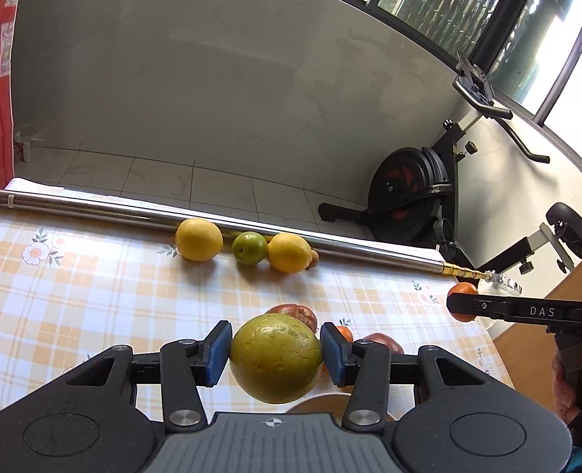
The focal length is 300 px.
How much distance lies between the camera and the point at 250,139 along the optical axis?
139.5 cm

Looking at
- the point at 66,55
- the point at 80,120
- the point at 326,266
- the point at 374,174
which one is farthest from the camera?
the point at 374,174

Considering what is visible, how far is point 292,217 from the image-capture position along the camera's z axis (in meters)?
1.439

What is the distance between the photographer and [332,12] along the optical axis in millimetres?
1027

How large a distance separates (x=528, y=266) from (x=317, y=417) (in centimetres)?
104.2

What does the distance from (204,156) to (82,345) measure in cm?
127.9

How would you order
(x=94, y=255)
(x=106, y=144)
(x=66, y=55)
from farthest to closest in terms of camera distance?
1. (x=106, y=144)
2. (x=66, y=55)
3. (x=94, y=255)

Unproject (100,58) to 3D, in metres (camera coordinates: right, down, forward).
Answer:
(-0.783, -0.772, 0.937)

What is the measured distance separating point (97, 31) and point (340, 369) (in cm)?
142.4

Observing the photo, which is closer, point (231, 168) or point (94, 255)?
point (94, 255)

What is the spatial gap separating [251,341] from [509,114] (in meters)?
1.000

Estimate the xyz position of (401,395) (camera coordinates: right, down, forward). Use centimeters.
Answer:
(15.4, 21.3, 35.7)

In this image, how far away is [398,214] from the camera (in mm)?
1354

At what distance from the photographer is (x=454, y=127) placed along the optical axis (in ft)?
3.648

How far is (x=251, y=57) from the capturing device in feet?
3.682

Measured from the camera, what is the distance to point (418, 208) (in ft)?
4.083

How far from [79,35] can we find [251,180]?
1125 millimetres

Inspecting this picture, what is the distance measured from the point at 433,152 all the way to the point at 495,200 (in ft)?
1.225

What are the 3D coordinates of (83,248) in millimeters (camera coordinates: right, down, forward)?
(-265, 11, 325)

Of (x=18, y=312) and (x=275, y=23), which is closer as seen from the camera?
(x=18, y=312)

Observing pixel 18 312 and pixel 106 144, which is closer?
pixel 18 312

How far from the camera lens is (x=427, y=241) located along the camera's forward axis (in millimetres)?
1226

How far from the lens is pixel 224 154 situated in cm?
141.8
